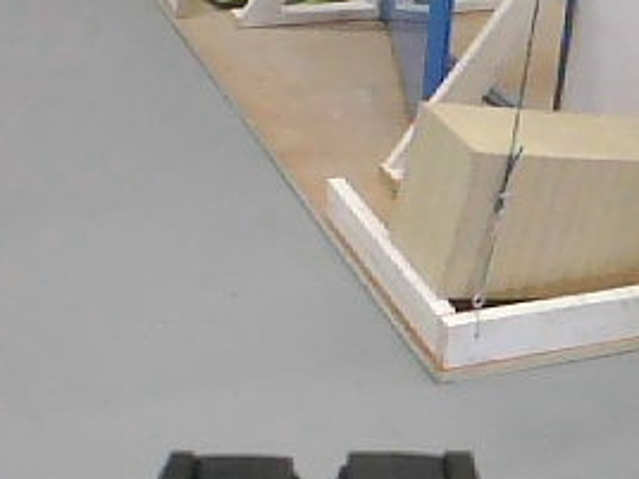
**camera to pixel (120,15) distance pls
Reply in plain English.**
The depth is 3.29 meters.

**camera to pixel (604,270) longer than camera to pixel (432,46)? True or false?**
False

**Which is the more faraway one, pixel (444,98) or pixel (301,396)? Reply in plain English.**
Pixel (444,98), I'd say.

